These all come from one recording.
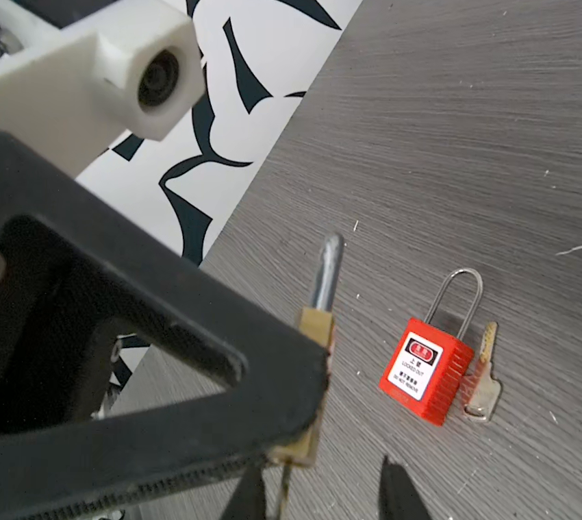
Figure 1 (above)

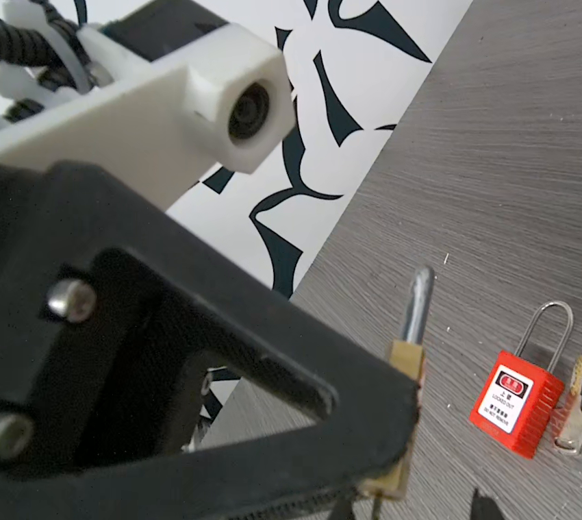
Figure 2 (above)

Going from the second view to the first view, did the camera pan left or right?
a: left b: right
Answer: b
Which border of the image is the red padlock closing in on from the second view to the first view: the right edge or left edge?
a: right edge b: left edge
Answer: b
